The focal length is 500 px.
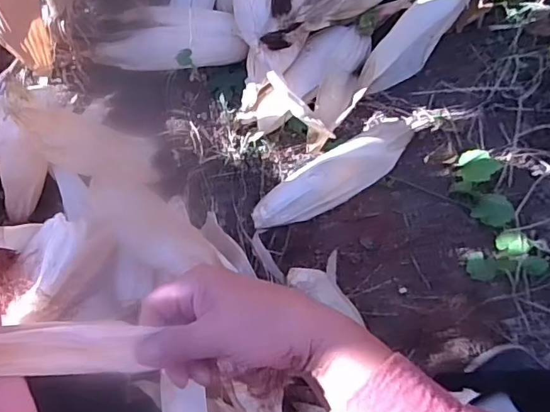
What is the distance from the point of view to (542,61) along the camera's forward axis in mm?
690

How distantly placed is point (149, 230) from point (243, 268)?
5.43 inches

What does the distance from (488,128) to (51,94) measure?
1.923 feet

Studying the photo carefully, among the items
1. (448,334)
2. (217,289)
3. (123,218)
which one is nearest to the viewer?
(217,289)

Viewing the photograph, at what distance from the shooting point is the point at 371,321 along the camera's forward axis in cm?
68.7

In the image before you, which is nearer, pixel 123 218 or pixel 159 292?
pixel 159 292

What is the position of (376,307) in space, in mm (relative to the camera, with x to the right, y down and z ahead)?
(125, 129, 703)

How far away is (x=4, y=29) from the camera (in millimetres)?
495

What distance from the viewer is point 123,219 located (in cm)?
55.3

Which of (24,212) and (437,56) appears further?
(437,56)

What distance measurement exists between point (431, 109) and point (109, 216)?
46.3cm

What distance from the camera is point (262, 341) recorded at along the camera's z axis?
327mm

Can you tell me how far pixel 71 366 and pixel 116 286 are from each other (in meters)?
0.286

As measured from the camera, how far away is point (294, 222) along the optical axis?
707 millimetres

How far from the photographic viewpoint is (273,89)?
2.283 feet

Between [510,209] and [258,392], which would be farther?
[510,209]

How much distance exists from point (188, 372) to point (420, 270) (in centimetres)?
43.9

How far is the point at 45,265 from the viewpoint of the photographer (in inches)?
19.00

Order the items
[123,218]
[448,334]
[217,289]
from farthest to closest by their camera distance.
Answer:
[448,334] → [123,218] → [217,289]

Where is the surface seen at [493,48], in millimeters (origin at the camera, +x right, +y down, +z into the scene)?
(288, -217, 724)

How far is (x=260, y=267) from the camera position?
660mm

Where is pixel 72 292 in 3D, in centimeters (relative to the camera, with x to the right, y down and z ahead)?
(-22.1, 9.4, 52.1)

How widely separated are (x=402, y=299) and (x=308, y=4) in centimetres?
41.3
